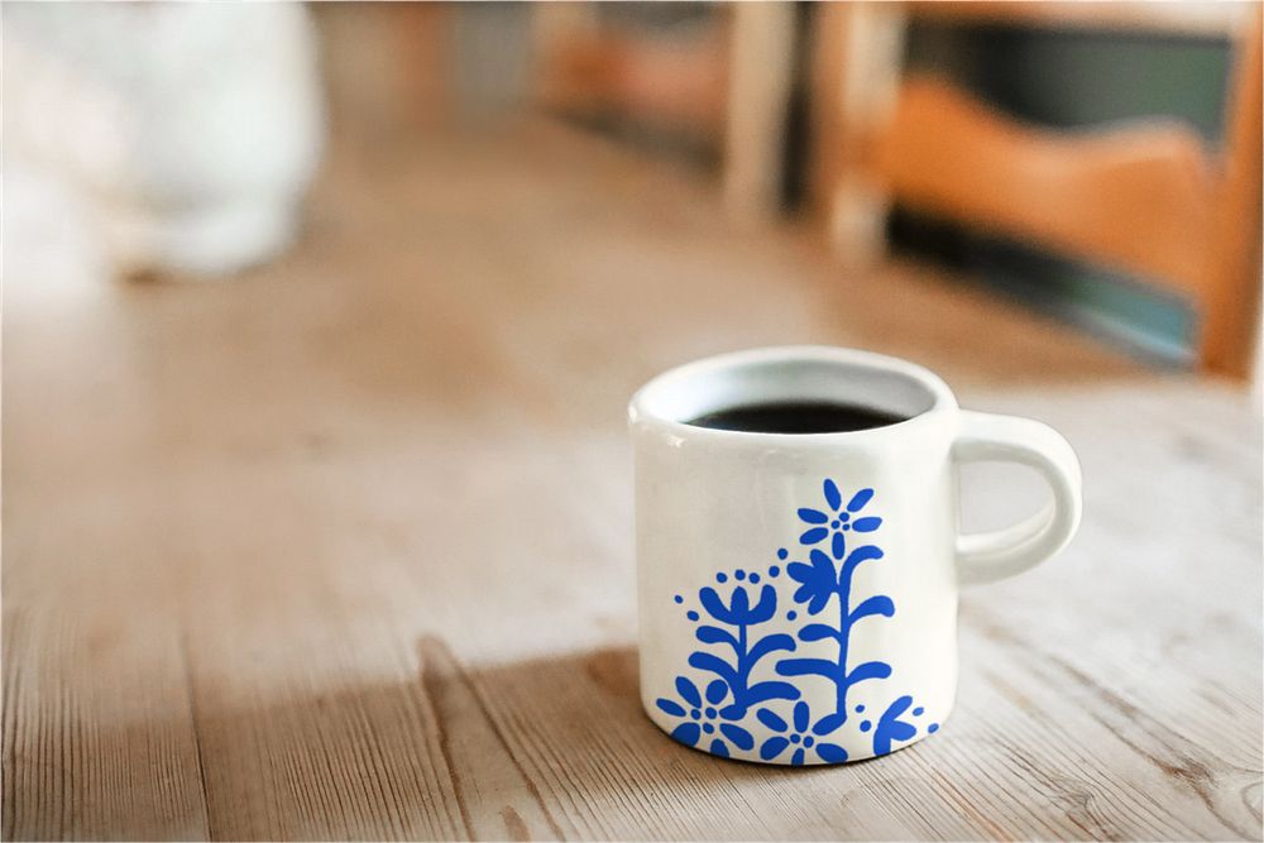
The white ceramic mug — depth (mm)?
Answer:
roughly 484 mm
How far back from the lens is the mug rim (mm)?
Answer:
roughly 540 mm
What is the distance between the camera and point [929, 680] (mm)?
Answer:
roughly 509 mm
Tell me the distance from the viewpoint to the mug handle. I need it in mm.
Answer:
roughly 516 mm
